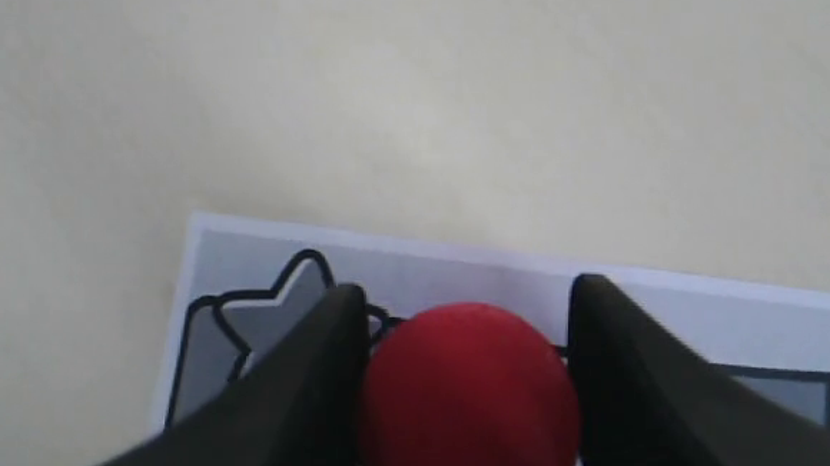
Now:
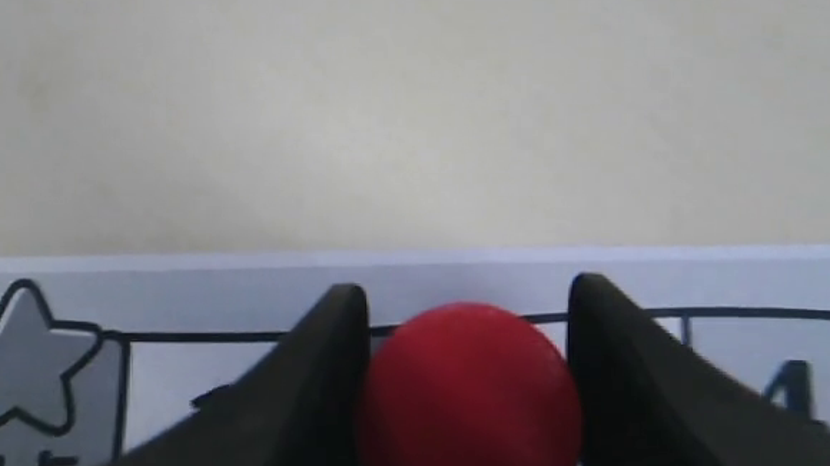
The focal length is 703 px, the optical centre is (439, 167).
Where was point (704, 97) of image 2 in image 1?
out of view
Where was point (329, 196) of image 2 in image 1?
[635, 204]
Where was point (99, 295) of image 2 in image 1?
[380, 277]
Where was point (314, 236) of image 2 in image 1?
[615, 246]
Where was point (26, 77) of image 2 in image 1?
[316, 34]
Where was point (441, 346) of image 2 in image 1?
moved
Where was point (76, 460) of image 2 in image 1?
hidden
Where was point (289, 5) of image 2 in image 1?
out of view
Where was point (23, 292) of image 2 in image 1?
[302, 263]
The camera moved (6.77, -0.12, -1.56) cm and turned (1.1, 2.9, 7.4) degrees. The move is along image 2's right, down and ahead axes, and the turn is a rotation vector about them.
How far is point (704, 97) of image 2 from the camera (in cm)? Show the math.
Match in image 1: out of view, so can't triangulate
Depth by eye: about 18.9 cm
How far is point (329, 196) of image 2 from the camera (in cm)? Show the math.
Match in image 1: (635, 204)
Lens distortion: small
Corrected for the turn = (635, 204) rotated by (-1.1, -2.9, -7.4) degrees = (601, 194)
Disparity in x = 601 - 329 = 272 px
Pixels from centre = 601 - 439 = 162 px
Depth = (focal length * move right - pixels from centre * move ahead) / disparity = (703 * 6.77 - 162 * (-1.56)) / 272 = (4759.31 - (-252.72)) / 272 = 5012.03 / 272 = 18.4 cm
